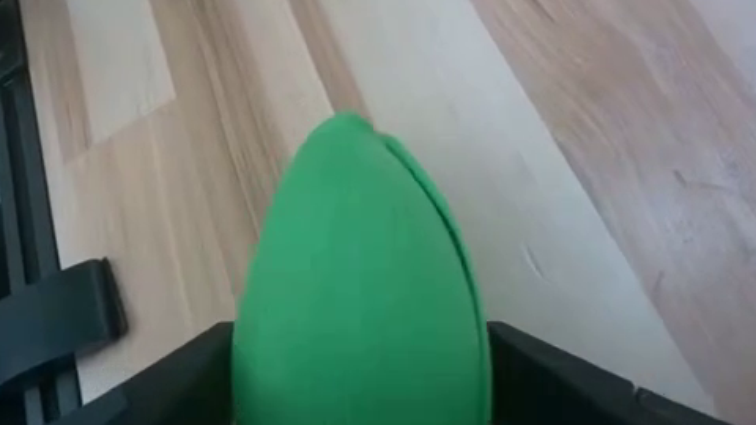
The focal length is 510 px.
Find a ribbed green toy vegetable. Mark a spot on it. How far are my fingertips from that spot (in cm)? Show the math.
Where the fingertips would meet: at (360, 343), depth: about 10.9 cm
Ribbed green toy vegetable: at (361, 342), depth: about 7.6 cm
Ahead = object depth - fingertip depth = 7.6 - 10.9 = -3.3 cm
Right of the fingertips: about -0.3 cm
Down from the fingertips: about -0.6 cm
Distance = sqrt(ahead^2 + right^2 + down^2) = sqrt((-3.3)^2 + (-0.3)^2 + (-0.6)^2) = 3.4 cm
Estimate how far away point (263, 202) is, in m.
0.139
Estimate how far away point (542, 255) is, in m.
0.112
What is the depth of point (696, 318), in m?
0.099
